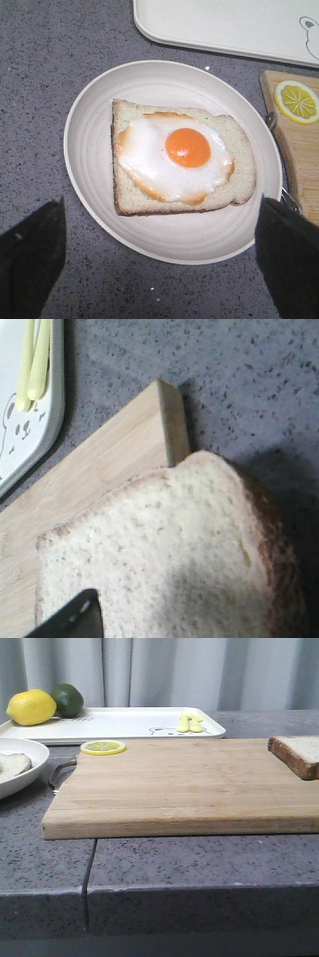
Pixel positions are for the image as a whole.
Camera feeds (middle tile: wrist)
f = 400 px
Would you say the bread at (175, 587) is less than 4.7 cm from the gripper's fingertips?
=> Yes
